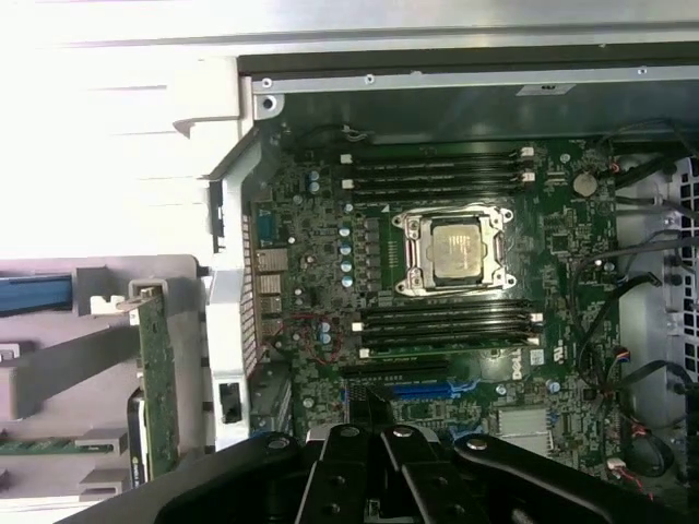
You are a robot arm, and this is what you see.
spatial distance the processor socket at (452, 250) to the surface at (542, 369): 130 mm
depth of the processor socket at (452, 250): 354 mm
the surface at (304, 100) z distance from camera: 220 mm
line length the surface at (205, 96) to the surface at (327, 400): 255 mm
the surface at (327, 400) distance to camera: 362 mm
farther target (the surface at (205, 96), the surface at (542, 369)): The surface at (542, 369)
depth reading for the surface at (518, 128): 327 mm
